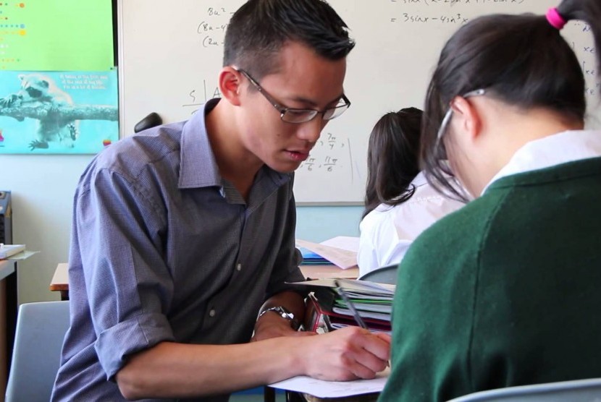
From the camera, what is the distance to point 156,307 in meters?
1.13

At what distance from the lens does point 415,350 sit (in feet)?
2.27

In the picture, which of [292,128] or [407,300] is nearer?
[407,300]

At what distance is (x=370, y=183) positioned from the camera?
2.14 m

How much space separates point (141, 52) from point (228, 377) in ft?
8.09

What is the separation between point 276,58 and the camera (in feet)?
4.03

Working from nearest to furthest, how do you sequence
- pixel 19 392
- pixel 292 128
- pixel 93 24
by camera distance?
pixel 292 128
pixel 19 392
pixel 93 24

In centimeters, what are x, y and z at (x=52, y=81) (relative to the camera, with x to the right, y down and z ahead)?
(-124, -60, 316)

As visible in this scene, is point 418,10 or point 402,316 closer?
point 402,316

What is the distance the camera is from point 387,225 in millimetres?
1895

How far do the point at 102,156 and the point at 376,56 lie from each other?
2.42 metres

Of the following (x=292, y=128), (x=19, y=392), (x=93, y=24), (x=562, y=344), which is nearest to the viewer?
(x=562, y=344)

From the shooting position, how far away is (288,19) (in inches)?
48.7

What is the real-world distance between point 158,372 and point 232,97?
1.84ft

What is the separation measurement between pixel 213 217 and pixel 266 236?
0.19 metres

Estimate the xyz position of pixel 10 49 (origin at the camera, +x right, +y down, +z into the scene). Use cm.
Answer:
(-143, -75, 313)

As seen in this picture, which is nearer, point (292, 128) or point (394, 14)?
point (292, 128)

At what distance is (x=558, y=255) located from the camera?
25.2 inches

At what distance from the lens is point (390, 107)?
3.42m

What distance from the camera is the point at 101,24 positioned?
125 inches

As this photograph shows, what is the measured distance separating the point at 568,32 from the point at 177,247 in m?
3.03

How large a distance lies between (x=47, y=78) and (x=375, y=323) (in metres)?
2.56

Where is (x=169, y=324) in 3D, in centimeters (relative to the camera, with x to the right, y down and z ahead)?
(-25, 24, 122)
